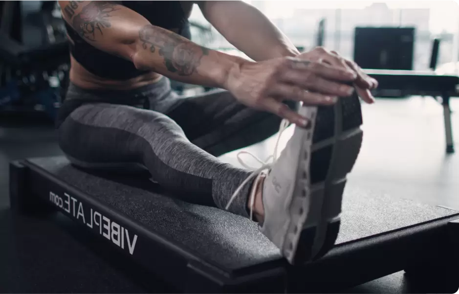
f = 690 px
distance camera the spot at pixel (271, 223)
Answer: 106.6 centimetres.
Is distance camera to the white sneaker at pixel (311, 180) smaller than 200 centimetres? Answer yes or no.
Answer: Yes.
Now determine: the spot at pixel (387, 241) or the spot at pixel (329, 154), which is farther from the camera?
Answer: The spot at pixel (387, 241).
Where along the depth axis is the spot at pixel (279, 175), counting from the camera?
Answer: 104.0 centimetres.
